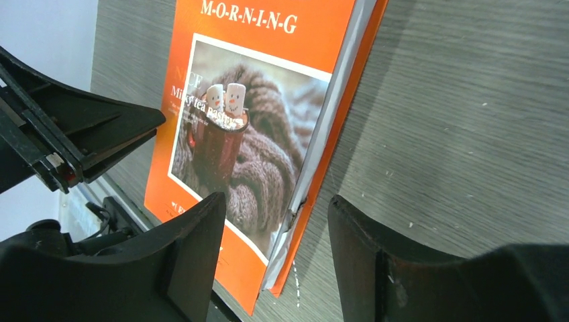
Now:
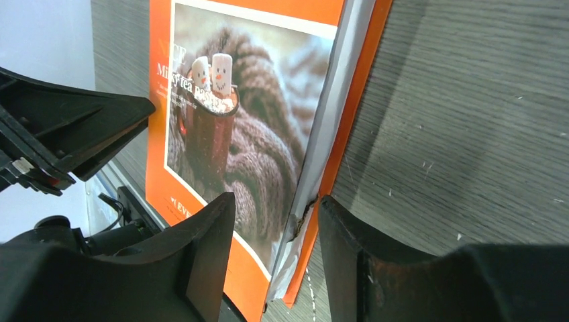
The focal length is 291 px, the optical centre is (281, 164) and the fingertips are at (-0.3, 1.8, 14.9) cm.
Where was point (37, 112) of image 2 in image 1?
[63, 113]
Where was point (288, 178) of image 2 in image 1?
[288, 180]
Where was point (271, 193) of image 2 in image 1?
[272, 193]
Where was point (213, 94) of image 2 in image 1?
[225, 114]
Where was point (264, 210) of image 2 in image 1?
[265, 208]
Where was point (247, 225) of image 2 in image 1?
[248, 221]
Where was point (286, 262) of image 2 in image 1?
[279, 253]
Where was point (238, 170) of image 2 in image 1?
[243, 175]
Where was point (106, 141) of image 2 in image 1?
[123, 144]
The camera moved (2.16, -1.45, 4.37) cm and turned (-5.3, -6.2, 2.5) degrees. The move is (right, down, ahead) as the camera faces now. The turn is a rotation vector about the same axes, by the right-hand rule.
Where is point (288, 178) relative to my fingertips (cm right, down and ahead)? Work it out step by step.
In image 1: (288, 180)
Lens distortion: small
Corrected for the turn = (288, 180) rotated by (5.3, 6.2, -2.5) degrees = (320, 152)
Disparity in x = 320 - 288 = 32 px
Pixels from centre = 320 - 281 = 39 px
Depth = (focal length * move right - pixels from centre * move ahead) / disparity = (291 * 2.16 - 39 * 4.37) / 32 = (628.56 - 170.43) / 32 = 458.13 / 32 = 14.3 cm
Right of the camera = (x - centre x) * depth / focal length = (288 - 281) * 14.3 / 291 = 0.3 cm
Down from the camera = (y - centre y) * depth / focal length = (178 - 164) * 14.3 / 291 = 0.7 cm
From the fingertips = (right, down, depth) - fingertips = (0.3, 0.7, 14.3) - (-0.3, 1.8, 14.9) = (0.6, -1.1, -0.6) cm
Between the fingers? maybe
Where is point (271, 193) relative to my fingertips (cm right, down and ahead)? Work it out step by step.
In image 1: (272, 193)
Lens distortion: small
Corrected for the turn = (272, 193) rotated by (5.3, 6.2, -2.5) degrees = (304, 166)
Disparity in x = 304 - 271 = 33 px
Pixels from centre = 304 - 281 = 23 px
Depth = (focal length * move right - pixels from centre * move ahead) / disparity = (291 * 2.16 - 23 * 4.37) / 33 = (628.56 - 100.51) / 33 = 528.05 / 33 = 16.0 cm
Right of the camera = (x - centre x) * depth / focal length = (271 - 281) * 16.0 / 291 = -0.5 cm
Down from the camera = (y - centre y) * depth / focal length = (193 - 164) * 16.0 / 291 = 1.6 cm
From the fingertips = (right, down, depth) - fingertips = (-0.5, 1.6, 16.0) - (-0.3, 1.8, 14.9) = (-0.2, -0.2, 1.1) cm
Between the fingers? maybe
